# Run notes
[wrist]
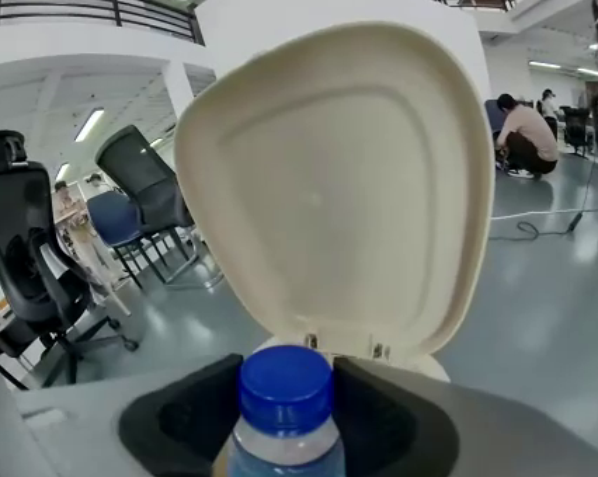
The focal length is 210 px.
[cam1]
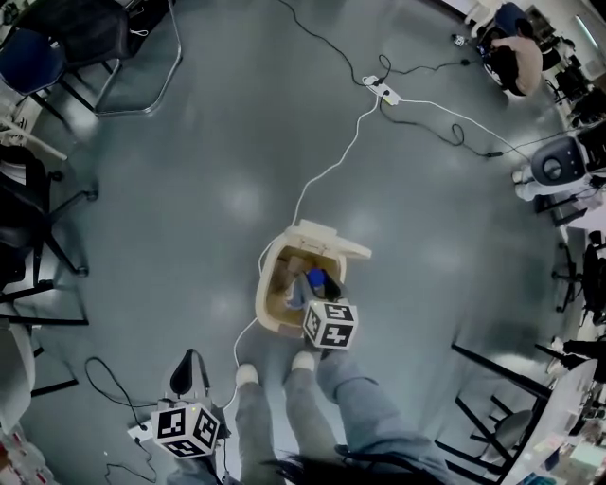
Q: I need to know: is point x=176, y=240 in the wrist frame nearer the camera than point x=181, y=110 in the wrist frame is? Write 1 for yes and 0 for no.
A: 1
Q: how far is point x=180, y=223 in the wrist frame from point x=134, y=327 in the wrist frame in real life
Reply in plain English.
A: I'd say 68.0cm.
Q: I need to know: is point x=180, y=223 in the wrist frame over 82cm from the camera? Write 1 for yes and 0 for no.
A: 1
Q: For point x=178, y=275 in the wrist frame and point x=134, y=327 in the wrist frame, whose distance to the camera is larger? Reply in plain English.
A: The farther one is point x=178, y=275 in the wrist frame.
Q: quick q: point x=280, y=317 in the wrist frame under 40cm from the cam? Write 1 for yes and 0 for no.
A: 1
